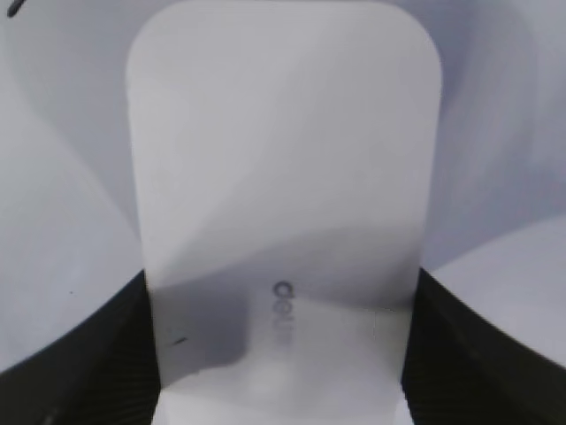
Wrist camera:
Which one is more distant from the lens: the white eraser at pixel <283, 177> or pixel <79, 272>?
That would be pixel <79, 272>.

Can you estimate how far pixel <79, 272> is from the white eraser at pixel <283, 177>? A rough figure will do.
Around 4in, point to point.

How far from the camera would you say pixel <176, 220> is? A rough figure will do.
4in or so.

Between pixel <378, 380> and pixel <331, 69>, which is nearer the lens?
Closer: pixel <331, 69>

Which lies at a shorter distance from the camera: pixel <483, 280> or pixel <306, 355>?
It's pixel <306, 355>.

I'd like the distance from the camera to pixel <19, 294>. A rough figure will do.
It's about 6in away.

